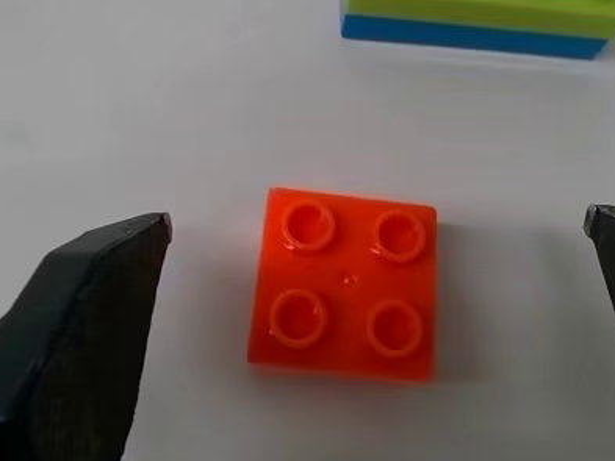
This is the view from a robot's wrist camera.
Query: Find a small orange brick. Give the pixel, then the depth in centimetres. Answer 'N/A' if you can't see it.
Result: column 345, row 286, 9.8 cm
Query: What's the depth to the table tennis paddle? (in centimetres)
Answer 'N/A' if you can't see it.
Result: N/A
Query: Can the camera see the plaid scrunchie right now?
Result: No.
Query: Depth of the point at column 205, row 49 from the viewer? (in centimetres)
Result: 13.3
